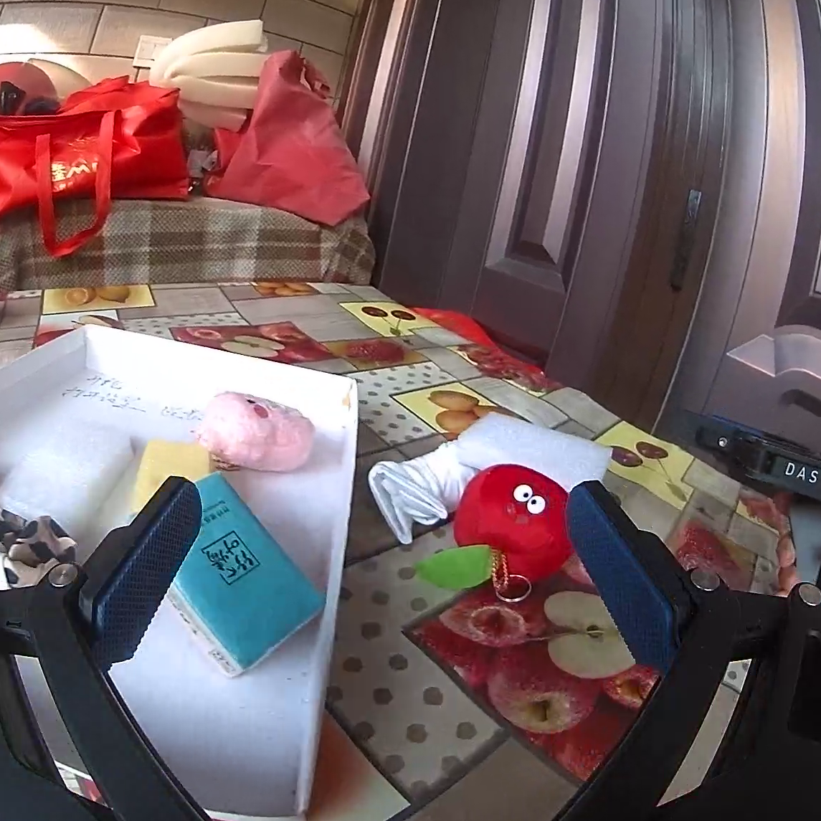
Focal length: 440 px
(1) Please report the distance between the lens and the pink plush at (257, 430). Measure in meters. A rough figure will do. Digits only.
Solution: 0.24
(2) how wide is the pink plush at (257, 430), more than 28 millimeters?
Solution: Yes.
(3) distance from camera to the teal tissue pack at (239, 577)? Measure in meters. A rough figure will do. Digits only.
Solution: 0.15
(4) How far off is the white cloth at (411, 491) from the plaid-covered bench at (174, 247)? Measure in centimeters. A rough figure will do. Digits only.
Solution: 64
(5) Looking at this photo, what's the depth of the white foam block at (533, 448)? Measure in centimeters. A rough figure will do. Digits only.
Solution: 25
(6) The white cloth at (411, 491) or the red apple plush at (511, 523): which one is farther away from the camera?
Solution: white cloth
